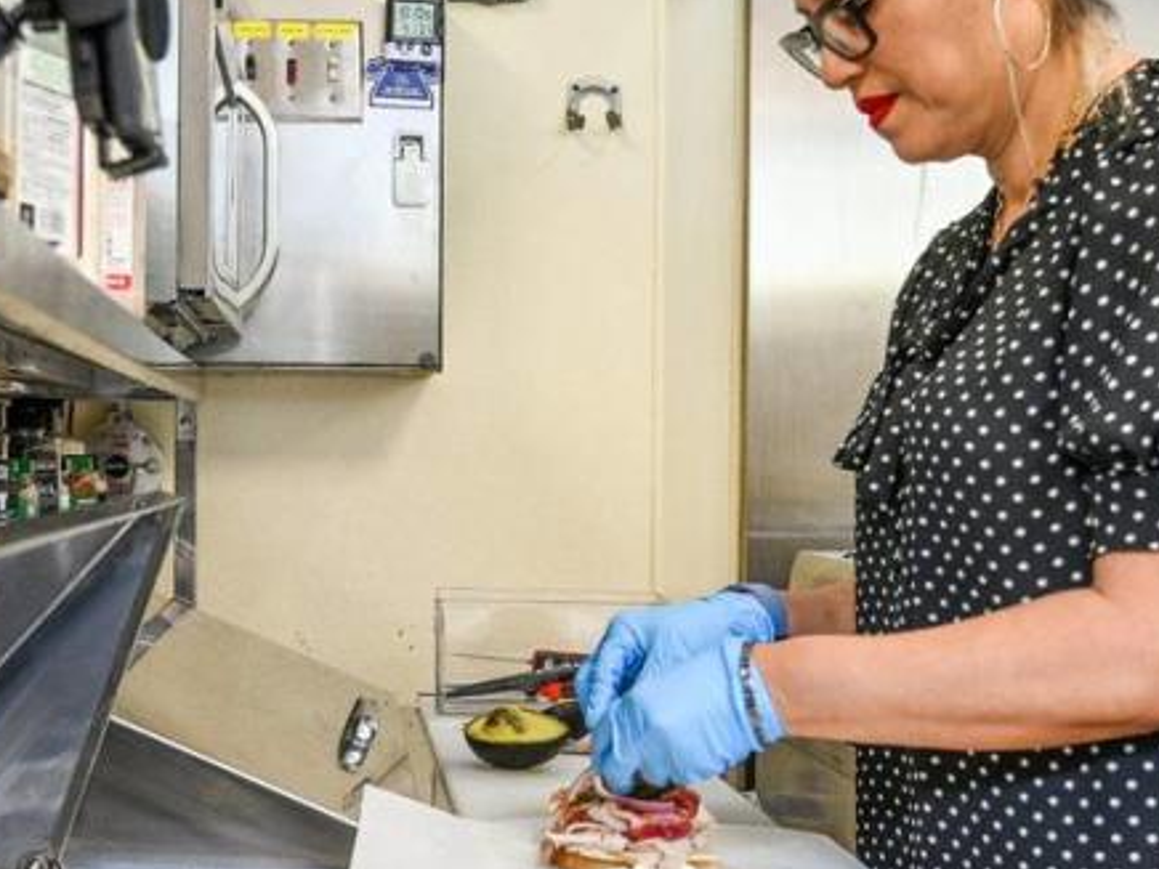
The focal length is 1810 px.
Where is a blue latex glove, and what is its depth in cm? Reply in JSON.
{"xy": [687, 721], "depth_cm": 116.0}
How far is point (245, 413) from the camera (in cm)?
213.0
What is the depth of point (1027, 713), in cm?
101.9
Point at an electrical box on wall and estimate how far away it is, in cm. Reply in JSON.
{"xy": [301, 168], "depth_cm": 200.0}
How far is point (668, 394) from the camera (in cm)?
219.9
